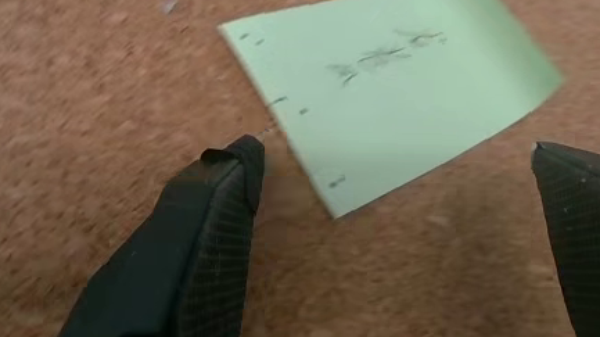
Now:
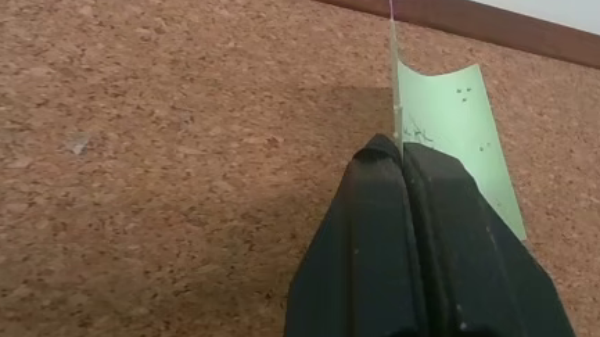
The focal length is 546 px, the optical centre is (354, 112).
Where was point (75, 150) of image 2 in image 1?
[165, 9]
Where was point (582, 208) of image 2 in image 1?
out of view
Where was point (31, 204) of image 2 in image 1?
[129, 53]
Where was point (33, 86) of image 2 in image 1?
out of view
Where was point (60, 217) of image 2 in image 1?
[156, 65]
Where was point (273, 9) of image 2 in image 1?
out of view
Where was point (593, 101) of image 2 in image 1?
out of view
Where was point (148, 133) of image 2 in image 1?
out of view
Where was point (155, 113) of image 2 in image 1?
out of view
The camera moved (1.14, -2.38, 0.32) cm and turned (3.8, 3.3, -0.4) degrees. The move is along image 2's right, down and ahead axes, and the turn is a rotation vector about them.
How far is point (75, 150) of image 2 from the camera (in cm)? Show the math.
Same point in image 1: (165, 9)
Lens distortion: small
With the camera's turn undone = (165, 9) rotated by (-3.8, -3.3, 0.4) degrees = (132, 43)
Parallax in y = 43 - 150 = -107 px
Pixels from centre = 43 - 112 = -69 px
Depth = (focal length * move down - pixels from centre * move ahead) / parallax = (546 * (-2.38) - (-69) * 0.32) / (-107) = (-1299.48 - (-22.08)) / (-107) = -1277.4 / (-107) = 11.9 cm
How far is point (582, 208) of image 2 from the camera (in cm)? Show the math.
Same point in image 1: out of view, so can't triangulate
Depth by eye ~ 16.9 cm
